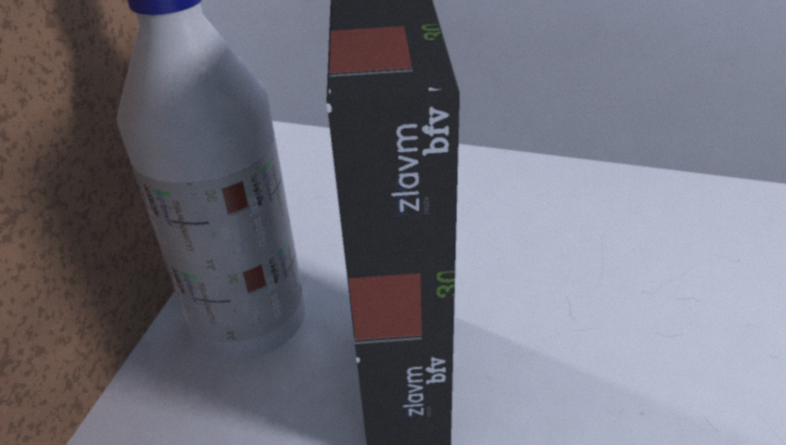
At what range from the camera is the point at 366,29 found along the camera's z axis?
0.233 metres

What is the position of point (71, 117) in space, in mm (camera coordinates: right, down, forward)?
(-147, -48, 302)

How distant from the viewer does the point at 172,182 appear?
289 millimetres

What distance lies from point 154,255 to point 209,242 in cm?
8.9

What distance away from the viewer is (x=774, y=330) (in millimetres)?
364

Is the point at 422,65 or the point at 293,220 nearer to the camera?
the point at 422,65

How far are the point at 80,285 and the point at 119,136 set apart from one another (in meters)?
0.077

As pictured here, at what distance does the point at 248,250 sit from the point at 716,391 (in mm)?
245

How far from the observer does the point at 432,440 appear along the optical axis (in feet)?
1.010

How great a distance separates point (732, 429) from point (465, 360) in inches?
5.23

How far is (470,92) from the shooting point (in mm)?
736

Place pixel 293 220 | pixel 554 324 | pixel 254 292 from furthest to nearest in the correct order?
1. pixel 293 220
2. pixel 554 324
3. pixel 254 292

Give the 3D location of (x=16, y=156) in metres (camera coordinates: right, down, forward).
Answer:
(-0.156, -0.027, 0.273)

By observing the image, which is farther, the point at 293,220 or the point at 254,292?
the point at 293,220

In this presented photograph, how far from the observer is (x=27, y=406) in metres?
0.297

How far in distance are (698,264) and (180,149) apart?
31.2cm

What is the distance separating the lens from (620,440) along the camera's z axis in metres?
0.315

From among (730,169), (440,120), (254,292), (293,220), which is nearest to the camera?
(440,120)

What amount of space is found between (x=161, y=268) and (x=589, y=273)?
0.258m

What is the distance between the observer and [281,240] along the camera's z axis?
337 mm

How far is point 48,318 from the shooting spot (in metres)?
0.304

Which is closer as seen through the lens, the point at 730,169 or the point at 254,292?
the point at 254,292

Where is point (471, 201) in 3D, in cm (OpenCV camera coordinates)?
(5.5, -1.5, 46.7)
